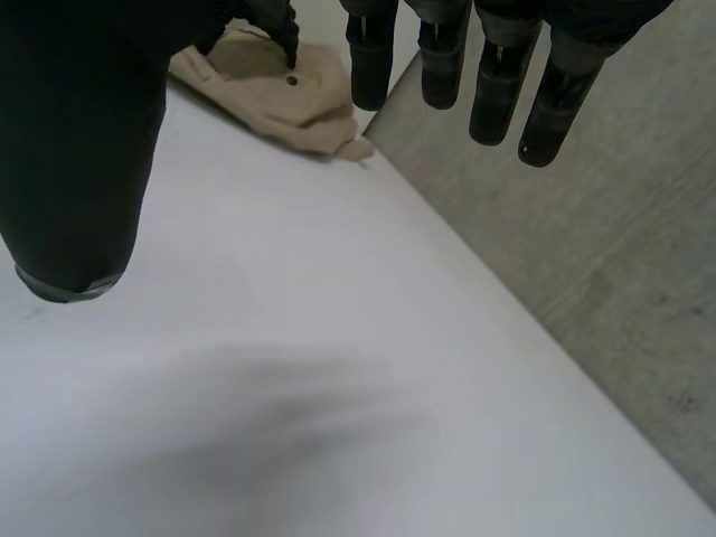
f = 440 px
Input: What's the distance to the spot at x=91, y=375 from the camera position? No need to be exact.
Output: The distance from the camera to the spot at x=91, y=375 is 21 cm.
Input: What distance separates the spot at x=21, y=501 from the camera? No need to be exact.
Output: Along the camera's viewing axis, the spot at x=21, y=501 is 16 cm out.
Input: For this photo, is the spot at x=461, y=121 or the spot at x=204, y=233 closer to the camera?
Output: Between the spot at x=461, y=121 and the spot at x=204, y=233, the one that comes first in depth is the spot at x=204, y=233.
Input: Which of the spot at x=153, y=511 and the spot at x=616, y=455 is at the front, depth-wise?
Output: Between the spot at x=153, y=511 and the spot at x=616, y=455, the lens is nearest to the spot at x=153, y=511.
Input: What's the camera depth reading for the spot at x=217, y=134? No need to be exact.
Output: The estimated depth of the spot at x=217, y=134 from the camera is 51 cm.
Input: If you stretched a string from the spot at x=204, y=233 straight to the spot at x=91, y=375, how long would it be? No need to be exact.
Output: The estimated distance from the spot at x=91, y=375 to the spot at x=204, y=233 is 16 cm.
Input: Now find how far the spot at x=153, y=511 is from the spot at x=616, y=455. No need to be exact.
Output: The segment joining the spot at x=616, y=455 and the spot at x=153, y=511 has a length of 50 cm.
